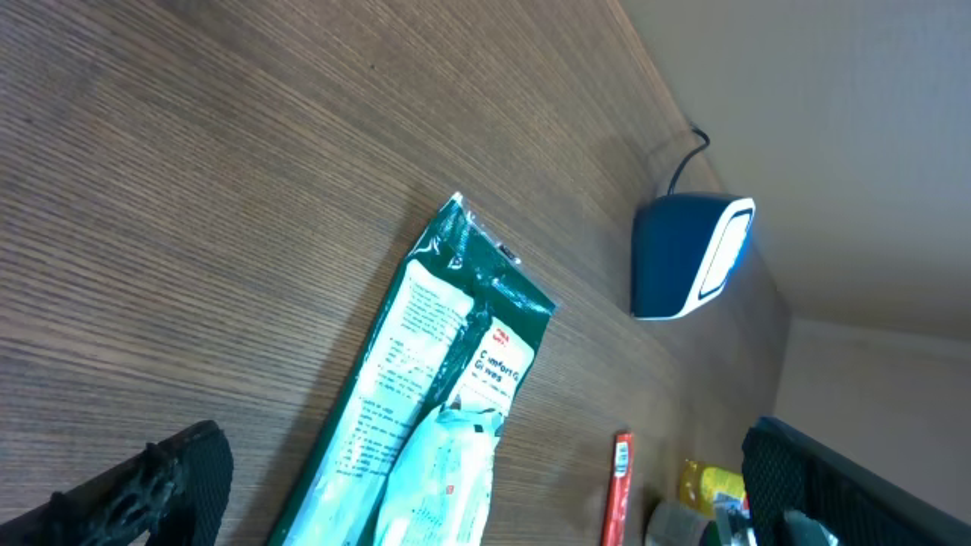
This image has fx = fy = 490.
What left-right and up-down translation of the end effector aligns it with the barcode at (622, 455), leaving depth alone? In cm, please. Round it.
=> right: 14, down: 31
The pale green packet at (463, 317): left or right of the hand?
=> left
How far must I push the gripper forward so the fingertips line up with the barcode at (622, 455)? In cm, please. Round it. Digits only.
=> 29
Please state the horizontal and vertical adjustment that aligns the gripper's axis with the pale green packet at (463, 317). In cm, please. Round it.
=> left: 1, down: 8
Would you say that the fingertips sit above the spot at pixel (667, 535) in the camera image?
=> yes
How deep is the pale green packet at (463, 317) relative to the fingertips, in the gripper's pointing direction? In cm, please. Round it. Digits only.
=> 18
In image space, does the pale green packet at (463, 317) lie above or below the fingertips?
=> above
